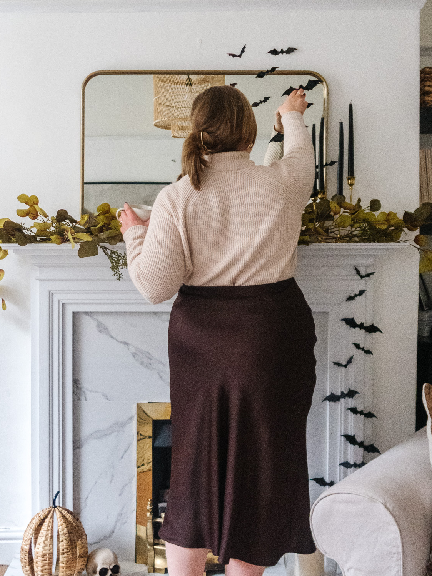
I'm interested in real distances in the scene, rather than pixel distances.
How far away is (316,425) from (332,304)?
0.46 meters

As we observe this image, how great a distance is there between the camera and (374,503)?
123 centimetres

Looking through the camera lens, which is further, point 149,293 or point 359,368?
point 359,368

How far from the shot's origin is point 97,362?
206 cm

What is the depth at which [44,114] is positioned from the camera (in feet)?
6.89

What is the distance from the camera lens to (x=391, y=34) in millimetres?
2128

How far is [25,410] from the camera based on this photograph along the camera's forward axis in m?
2.09

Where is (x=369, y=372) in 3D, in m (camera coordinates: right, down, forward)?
(0.57, 0.32, 2.08)

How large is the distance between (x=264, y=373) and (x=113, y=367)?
824 mm

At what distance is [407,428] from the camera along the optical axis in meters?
2.12

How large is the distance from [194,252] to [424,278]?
147 cm

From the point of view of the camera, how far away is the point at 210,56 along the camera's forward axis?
212 cm

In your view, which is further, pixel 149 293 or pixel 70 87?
pixel 70 87

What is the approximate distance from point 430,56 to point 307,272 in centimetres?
124

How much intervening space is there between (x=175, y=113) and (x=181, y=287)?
85 centimetres

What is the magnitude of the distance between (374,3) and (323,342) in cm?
124

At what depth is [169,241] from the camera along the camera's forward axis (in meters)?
1.37

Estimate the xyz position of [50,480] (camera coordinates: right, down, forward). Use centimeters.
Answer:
(-61, 71, 200)

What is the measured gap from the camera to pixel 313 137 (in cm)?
213

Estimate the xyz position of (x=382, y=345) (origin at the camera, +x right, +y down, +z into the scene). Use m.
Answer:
(0.63, 0.22, 2.11)

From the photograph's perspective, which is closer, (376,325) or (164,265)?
(164,265)
